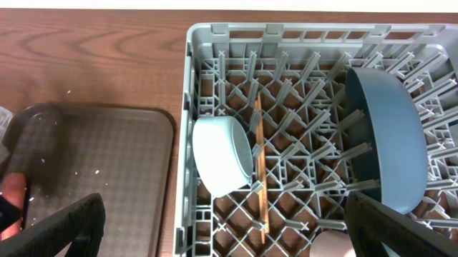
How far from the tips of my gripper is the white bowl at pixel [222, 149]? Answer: 20.0 centimeters
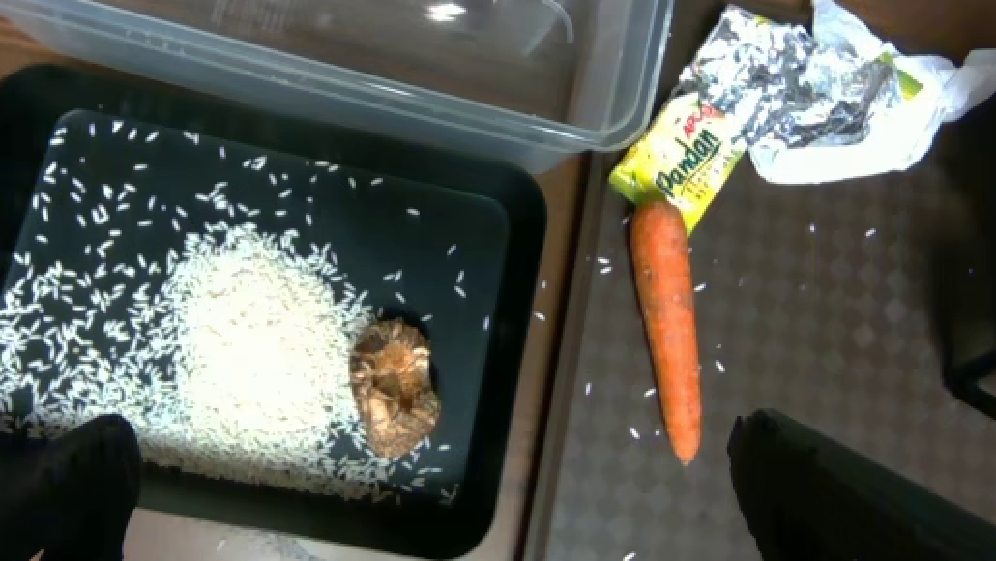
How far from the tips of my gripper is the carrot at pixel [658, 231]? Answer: 25.5 centimeters
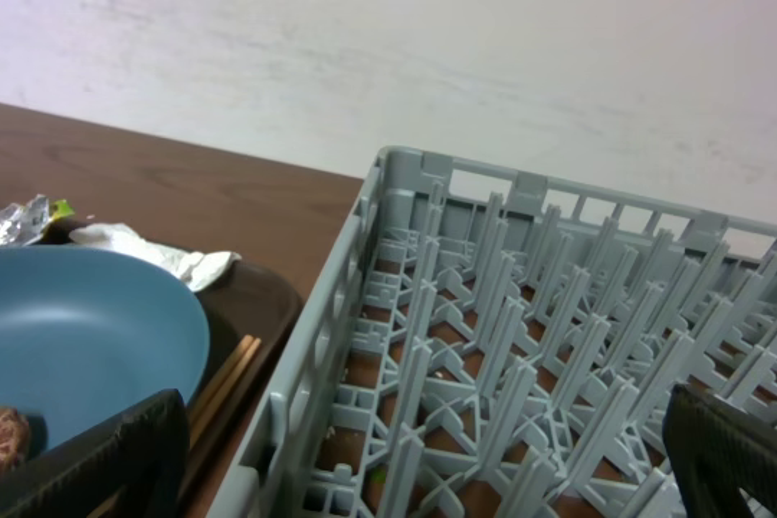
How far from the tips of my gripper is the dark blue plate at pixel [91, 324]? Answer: 29.8 centimeters
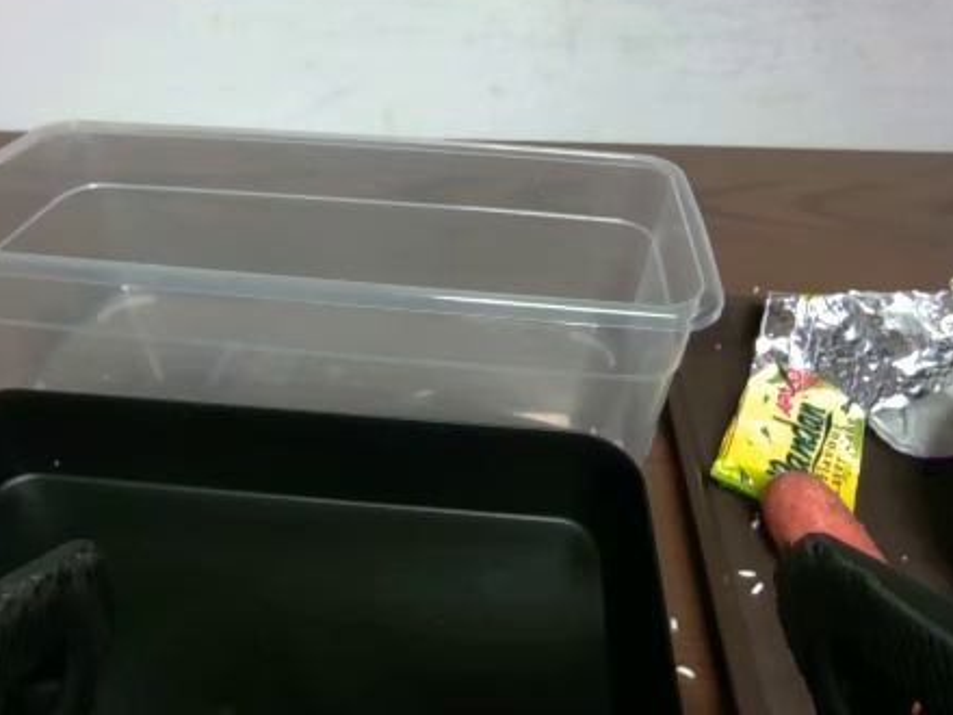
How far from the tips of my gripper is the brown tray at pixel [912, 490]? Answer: 28.0 centimeters
